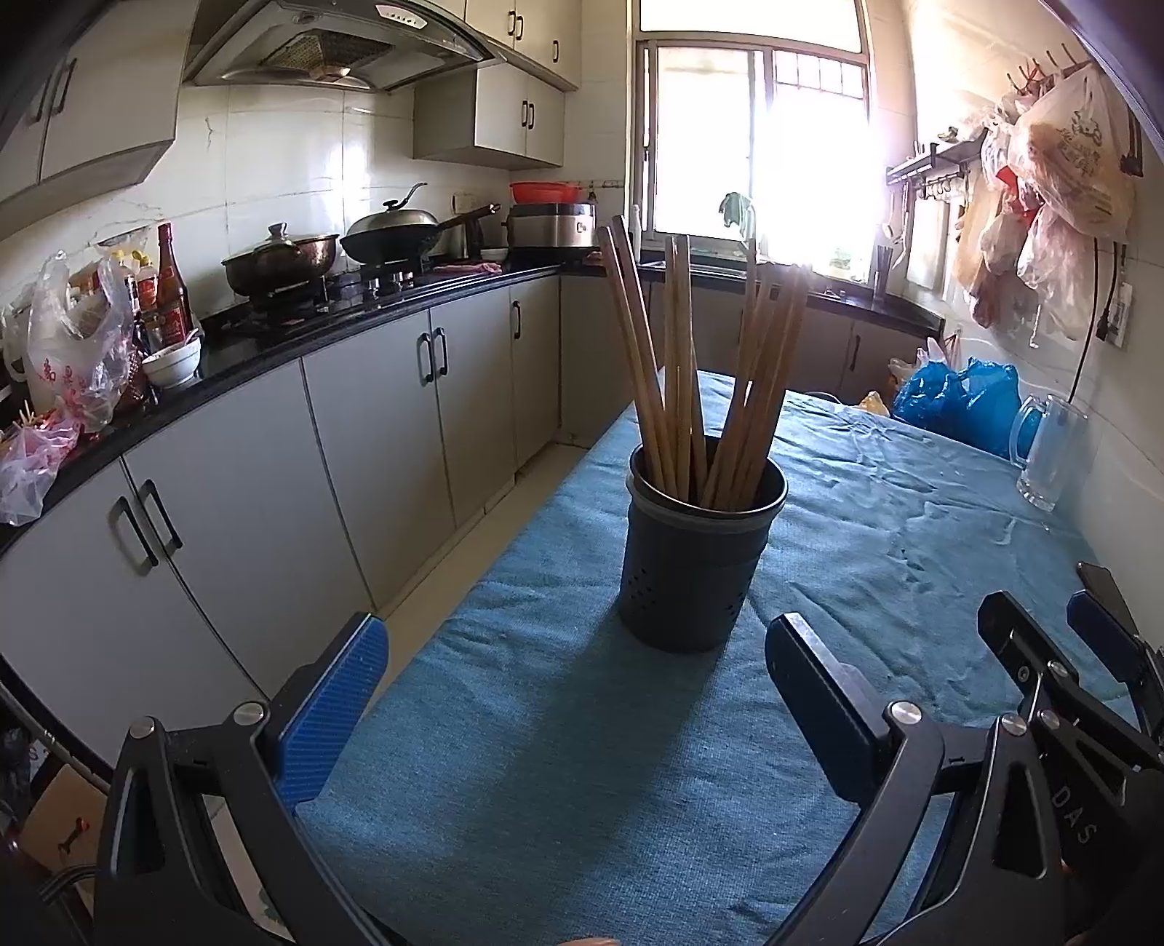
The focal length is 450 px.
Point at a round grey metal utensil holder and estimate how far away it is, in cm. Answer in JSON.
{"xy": [689, 563], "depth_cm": 20.3}
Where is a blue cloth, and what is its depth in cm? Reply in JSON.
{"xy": [551, 780], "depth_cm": 17.3}
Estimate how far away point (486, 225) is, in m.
1.753
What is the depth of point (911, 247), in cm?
125.1
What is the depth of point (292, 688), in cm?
7.1
